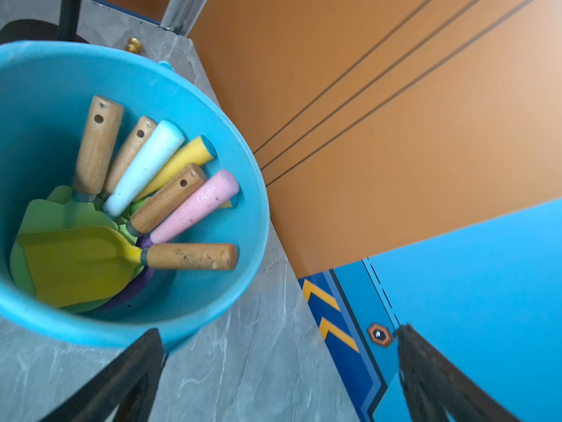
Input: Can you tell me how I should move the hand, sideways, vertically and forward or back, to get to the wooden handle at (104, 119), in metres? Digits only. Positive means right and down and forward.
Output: [-0.150, -0.060, +0.143]
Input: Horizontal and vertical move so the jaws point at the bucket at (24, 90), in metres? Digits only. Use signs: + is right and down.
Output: [-0.166, -0.082]
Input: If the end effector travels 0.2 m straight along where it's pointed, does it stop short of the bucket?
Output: no
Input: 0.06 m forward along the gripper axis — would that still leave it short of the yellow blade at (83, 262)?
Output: yes
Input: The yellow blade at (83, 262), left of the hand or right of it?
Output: left
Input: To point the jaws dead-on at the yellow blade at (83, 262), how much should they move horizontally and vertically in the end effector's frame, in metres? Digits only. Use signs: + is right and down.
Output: [-0.184, +0.053]
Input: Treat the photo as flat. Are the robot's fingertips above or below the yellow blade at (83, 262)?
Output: below
